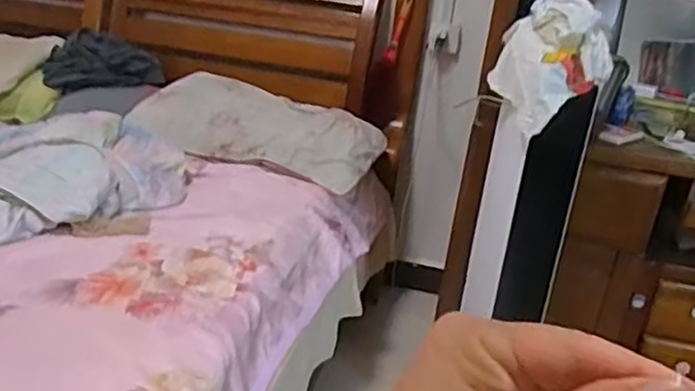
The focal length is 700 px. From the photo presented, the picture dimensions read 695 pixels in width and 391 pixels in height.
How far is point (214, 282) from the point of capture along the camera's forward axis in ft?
4.091

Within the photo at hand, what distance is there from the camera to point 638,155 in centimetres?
146.7

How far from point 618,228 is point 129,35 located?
152.0cm

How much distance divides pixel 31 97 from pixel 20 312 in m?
1.016

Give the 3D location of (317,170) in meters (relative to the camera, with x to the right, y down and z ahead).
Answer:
(-0.075, -0.061, 1.733)

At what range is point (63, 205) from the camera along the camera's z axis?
1.359m

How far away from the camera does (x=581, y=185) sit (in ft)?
4.870

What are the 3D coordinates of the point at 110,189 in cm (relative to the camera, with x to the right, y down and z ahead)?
(-49.8, -1.3, 146.7)

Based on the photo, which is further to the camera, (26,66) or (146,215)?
(26,66)

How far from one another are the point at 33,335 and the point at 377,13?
1.322 meters

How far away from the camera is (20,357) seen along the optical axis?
3.212ft

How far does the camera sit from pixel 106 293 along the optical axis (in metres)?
1.175

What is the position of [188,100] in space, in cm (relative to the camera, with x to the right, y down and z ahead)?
(-44.0, -26.4, 194.1)

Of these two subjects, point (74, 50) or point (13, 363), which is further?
point (74, 50)

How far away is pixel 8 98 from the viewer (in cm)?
193.0

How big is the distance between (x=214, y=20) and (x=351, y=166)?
2.417 ft

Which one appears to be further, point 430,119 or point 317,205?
point 430,119

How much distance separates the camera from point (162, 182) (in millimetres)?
1560

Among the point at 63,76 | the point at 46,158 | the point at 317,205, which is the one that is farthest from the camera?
the point at 63,76

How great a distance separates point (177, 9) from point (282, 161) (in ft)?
2.406

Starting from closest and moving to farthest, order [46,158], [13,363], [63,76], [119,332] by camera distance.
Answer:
1. [13,363]
2. [119,332]
3. [46,158]
4. [63,76]

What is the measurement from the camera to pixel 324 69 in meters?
2.057

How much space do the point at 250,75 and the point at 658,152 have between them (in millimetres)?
1188
